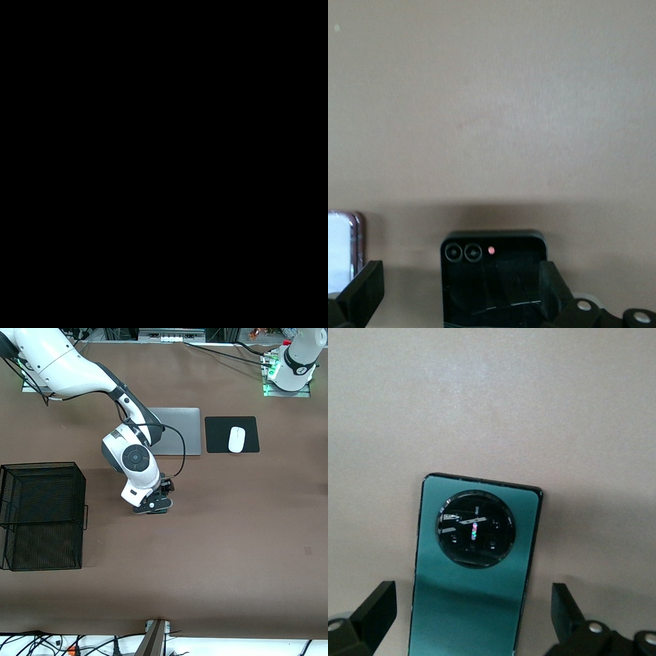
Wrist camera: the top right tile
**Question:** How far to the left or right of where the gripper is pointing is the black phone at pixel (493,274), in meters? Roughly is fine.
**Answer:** right by 0.02

